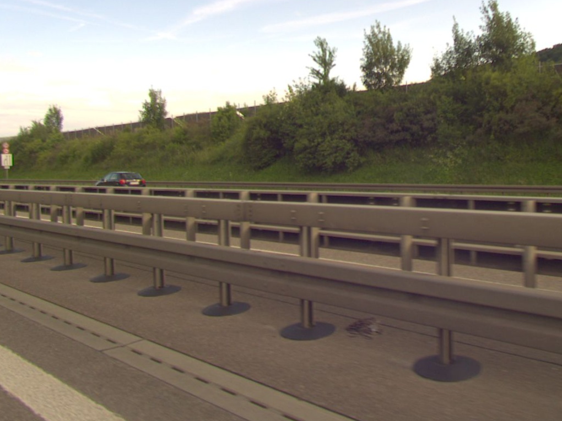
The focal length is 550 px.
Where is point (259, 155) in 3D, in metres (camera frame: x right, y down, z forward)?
(-1.51, -4.01, 41.23)

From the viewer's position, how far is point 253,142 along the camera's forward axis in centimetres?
4129

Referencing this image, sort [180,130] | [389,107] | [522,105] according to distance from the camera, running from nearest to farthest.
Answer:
[522,105]
[389,107]
[180,130]

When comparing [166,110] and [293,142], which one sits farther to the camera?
[166,110]

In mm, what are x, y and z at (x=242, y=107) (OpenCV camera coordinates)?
(-3776, -10121, 55667)

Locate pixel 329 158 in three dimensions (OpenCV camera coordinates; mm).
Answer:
(3100, -3219, 34597)

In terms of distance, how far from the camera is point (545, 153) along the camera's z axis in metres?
25.6

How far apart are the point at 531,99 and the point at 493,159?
11.7ft

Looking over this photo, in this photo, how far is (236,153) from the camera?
44.8m

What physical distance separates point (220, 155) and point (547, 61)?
27.3 m

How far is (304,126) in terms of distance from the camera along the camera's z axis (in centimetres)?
3743

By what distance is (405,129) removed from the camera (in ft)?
107

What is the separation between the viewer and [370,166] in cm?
3373

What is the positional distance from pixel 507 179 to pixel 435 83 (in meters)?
9.01

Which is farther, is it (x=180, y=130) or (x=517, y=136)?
(x=180, y=130)

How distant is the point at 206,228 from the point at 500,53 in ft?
91.9

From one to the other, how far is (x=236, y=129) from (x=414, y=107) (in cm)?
2205

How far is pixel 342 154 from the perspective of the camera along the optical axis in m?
34.3

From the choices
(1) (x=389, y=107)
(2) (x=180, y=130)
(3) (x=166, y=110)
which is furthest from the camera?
(3) (x=166, y=110)

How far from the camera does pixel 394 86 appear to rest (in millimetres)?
39399

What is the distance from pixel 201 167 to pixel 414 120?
72.6ft

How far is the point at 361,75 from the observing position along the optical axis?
39235 millimetres

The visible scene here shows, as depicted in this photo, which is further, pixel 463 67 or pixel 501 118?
pixel 463 67
